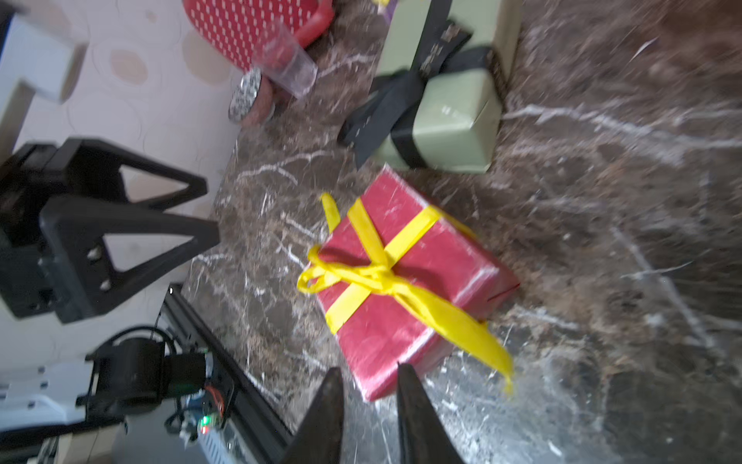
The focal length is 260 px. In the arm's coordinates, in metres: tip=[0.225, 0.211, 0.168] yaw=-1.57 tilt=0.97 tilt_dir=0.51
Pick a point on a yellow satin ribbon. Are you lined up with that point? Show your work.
Yellow satin ribbon: pixel (369, 279)
Spot straight below the gripper: (482, 352)
Offset right in the image ~ -0.053 m
Offset up in the image ~ 0.049 m
Image right, in the arm's axes = (cos(yaw), sin(yaw)) = (cos(-1.57), sin(-1.57)) = (0.001, -1.000)
Image up, in the arm's axes = (-sin(yaw), cos(yaw)) = (1.000, 0.001)
Move = offset right * image right + offset up * image up = -0.053 * (0.001, -1.000) + 0.049 * (1.000, 0.001) = (0.049, 0.053) m
Target = tip + move = (0.225, 0.211) + (0.049, 0.053) = (0.274, 0.264) m
Length of the move = sqrt(0.049**2 + 0.053**2) = 0.072 m
Lined up (within 0.02 m)? 0.072 >= 0.02, so no
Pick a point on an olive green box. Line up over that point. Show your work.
Olive green box: pixel (457, 118)
Spot straight below the gripper: (482, 352)
Offset right in the image ~ 0.020 m, after correcting for the viewing angle (in raw pixels, the point is left of the landing spot)
Offset up in the image ~ 0.167 m
Image right, in the arm's axes = (cos(yaw), sin(yaw)) = (cos(-1.57), sin(-1.57)) = (0.001, -1.000)
Image up, in the arm's axes = (-sin(yaw), cos(yaw)) = (1.000, 0.001)
Move = offset right * image right + offset up * image up = 0.020 * (0.001, -1.000) + 0.167 * (1.000, 0.001) = (0.167, -0.020) m
Target = tip + move = (0.225, 0.211) + (0.167, -0.020) = (0.392, 0.191) m
Length of the move = sqrt(0.167**2 + (-0.020)**2) = 0.168 m
Lined up before moving (within 0.02 m)? 0.168 >= 0.02, so no
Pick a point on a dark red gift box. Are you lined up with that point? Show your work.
Dark red gift box: pixel (446, 263)
Spot straight below the gripper: (482, 352)
Offset right in the image ~ 0.003 m
Offset up in the image ~ 0.056 m
Image right, in the arm's axes = (cos(yaw), sin(yaw)) = (cos(-1.57), sin(-1.57)) = (0.001, -1.000)
Image up, in the arm's axes = (-sin(yaw), cos(yaw)) = (1.000, 0.001)
Move = offset right * image right + offset up * image up = 0.003 * (0.001, -1.000) + 0.056 * (1.000, 0.001) = (0.056, -0.003) m
Target = tip + move = (0.225, 0.211) + (0.056, -0.003) = (0.281, 0.208) m
Length of the move = sqrt(0.056**2 + (-0.003)**2) = 0.056 m
Lined up (within 0.02 m)? 0.056 >= 0.02, so no
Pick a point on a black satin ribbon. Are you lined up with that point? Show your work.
Black satin ribbon: pixel (387, 113)
Spot straight below the gripper: (482, 352)
Offset right in the image ~ -0.038 m
Offset up in the image ~ 0.192 m
Image right, in the arm's axes = (cos(yaw), sin(yaw)) = (cos(-1.57), sin(-1.57)) = (0.001, -1.000)
Image up, in the arm's axes = (-sin(yaw), cos(yaw)) = (1.000, 0.001)
Move = offset right * image right + offset up * image up = -0.038 * (0.001, -1.000) + 0.192 * (1.000, 0.001) = (0.192, 0.038) m
Target = tip + move = (0.225, 0.211) + (0.192, 0.038) = (0.417, 0.249) m
Length of the move = sqrt(0.192**2 + 0.038**2) = 0.196 m
Lined up (within 0.02 m)? 0.196 >= 0.02, so no
